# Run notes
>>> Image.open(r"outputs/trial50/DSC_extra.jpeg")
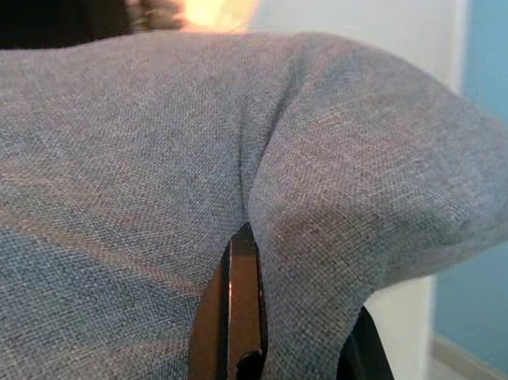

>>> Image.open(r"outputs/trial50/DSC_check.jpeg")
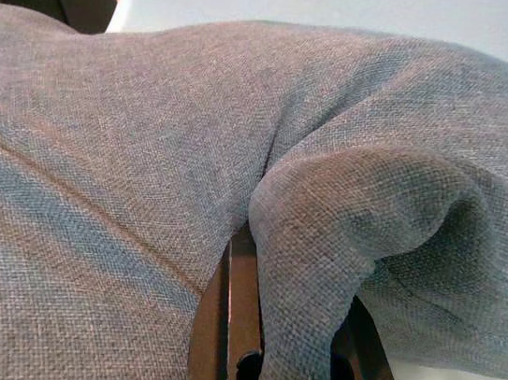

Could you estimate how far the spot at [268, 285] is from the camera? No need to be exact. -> 7 cm.
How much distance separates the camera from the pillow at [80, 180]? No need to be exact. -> 10 cm.
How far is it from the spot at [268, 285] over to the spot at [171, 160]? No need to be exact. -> 5 cm.
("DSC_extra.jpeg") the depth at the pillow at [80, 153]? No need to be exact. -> 10 cm.
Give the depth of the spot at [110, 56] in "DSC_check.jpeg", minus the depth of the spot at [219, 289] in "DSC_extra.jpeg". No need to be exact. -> 6 cm.
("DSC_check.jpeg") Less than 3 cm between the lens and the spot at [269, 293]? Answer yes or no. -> No.
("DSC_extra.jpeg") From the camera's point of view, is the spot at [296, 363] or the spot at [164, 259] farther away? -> The spot at [164, 259].
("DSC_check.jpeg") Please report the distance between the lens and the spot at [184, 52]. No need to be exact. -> 13 cm.
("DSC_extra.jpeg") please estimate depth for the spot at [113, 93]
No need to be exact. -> 12 cm.
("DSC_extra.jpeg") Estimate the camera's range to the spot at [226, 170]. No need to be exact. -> 11 cm.
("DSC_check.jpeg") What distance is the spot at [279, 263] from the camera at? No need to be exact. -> 7 cm.
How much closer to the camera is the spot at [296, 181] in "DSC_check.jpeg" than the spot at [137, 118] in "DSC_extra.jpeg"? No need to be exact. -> 4 cm.
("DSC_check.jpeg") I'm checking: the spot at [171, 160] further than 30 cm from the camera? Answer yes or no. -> No.
